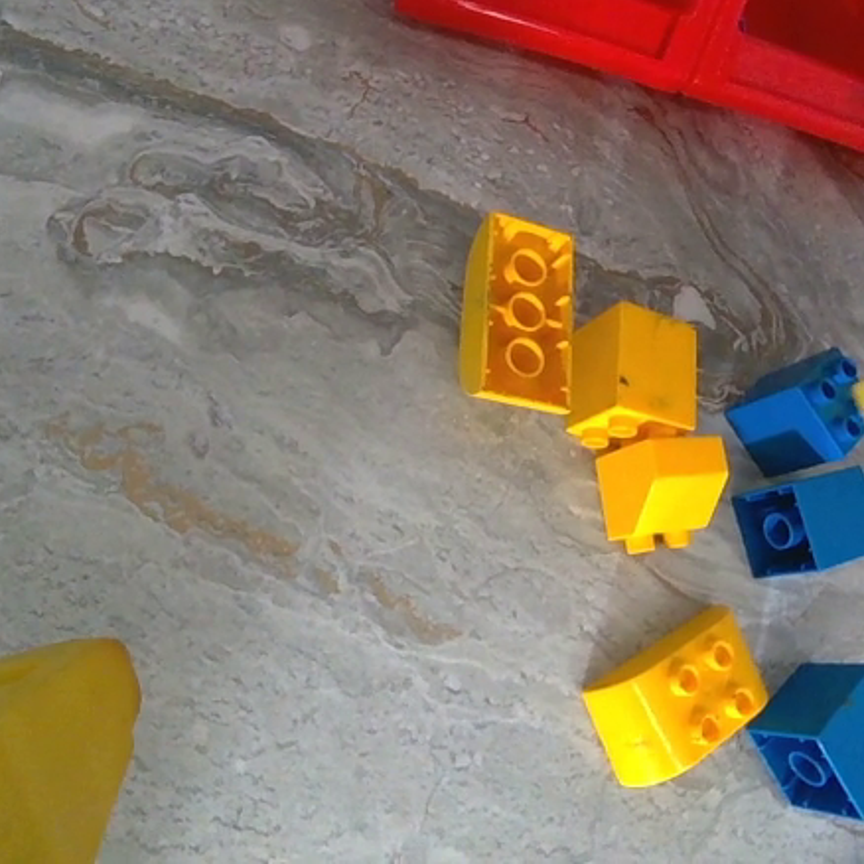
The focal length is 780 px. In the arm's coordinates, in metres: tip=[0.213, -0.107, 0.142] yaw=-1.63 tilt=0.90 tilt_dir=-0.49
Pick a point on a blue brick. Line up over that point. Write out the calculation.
Blue brick: pixel (833, 740)
Where the gripper would land: (283, 676)
Gap right in the picture ≈ 0.168 m
Gap up in the picture ≈ -0.020 m
Picture right, in the arm's axes = (cos(yaw), sin(yaw)) = (cos(-1.63), sin(-1.63)) = (-0.059, -0.998)
Picture up, in the arm's axes = (-sin(yaw), cos(yaw)) = (0.998, -0.059)
Move = gap right · picture right + gap up · picture up = 0.168 · (-0.059, -0.998) + (-0.020) · (0.998, -0.059) = (-0.030, -0.166) m
New position = tip + move = (0.213, -0.107) + (-0.030, -0.166) = (0.183, -0.273) m
Length of the move = √((-0.030)² + (-0.166)²) = 0.169 m
Already lined up (within 0.02 m)? 0.169 ≥ 0.02, so no
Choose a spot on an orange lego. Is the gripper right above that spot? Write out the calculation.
Orange lego: pixel (661, 711)
Where the gripper would land: (283, 676)
Gap right in the picture ≈ 0.110 m
Gap up in the picture ≈ -0.011 m
Picture right, in the arm's axes = (cos(yaw), sin(yaw)) = (cos(-1.63), sin(-1.63)) = (-0.059, -0.998)
Picture up, in the arm's axes = (-sin(yaw), cos(yaw)) = (0.998, -0.059)
Move = gap right · picture right + gap up · picture up = 0.110 · (-0.059, -0.998) + (-0.011) · (0.998, -0.059) = (-0.017, -0.109) m
New position = tip + move = (0.213, -0.107) + (-0.017, -0.109) = (0.196, -0.216) m
Length of the move = √((-0.017)² + (-0.109)²) = 0.110 m
Lined up (within 0.02 m)? 0.110 ≥ 0.02, so no
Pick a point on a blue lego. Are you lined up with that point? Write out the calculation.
Blue lego: pixel (815, 523)
Where the gripper would land: (283, 676)
Gap right in the picture ≈ 0.171 m
Gap up in the picture ≈ 0.050 m
Picture right, in the arm's axes = (cos(yaw), sin(yaw)) = (cos(-1.63), sin(-1.63)) = (-0.059, -0.998)
Picture up, in the arm's axes = (-sin(yaw), cos(yaw)) = (0.998, -0.059)
Move = gap right · picture right + gap up · picture up = 0.171 · (-0.059, -0.998) + 0.050 · (0.998, -0.059) = (0.040, -0.174) m
New position = tip + move = (0.213, -0.107) + (0.040, -0.174) = (0.253, -0.281) m
Length of the move = √(0.040² + (-0.174)²) = 0.179 m
Lined up (within 0.02 m)? 0.179 ≥ 0.02, so no
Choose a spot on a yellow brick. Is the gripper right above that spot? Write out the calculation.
Yellow brick: pixel (636, 356)
Where the gripper would land: (283, 676)
Gap right in the picture ≈ 0.097 m
Gap up in the picture ≈ 0.098 m
Picture right, in the arm's axes = (cos(yaw), sin(yaw)) = (cos(-1.63), sin(-1.63)) = (-0.059, -0.998)
Picture up, in the arm's axes = (-sin(yaw), cos(yaw)) = (0.998, -0.059)
Move = gap right · picture right + gap up · picture up = 0.097 · (-0.059, -0.998) + 0.098 · (0.998, -0.059) = (0.092, -0.103) m
New position = tip + move = (0.213, -0.107) + (0.092, -0.103) = (0.305, -0.210) m
Length of the move = √(0.092² + (-0.103)²) = 0.138 m
Lined up (within 0.02 m)? 0.138 ≥ 0.02, so no
